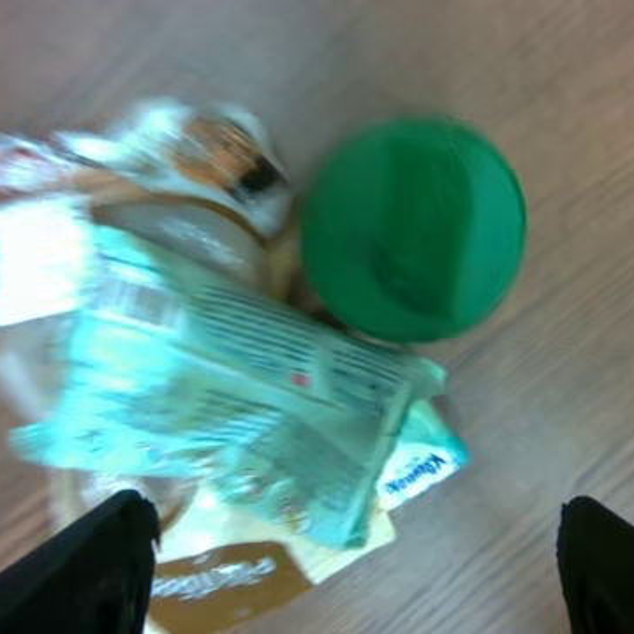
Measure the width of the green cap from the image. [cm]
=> It measures about 6.6 centimetres.
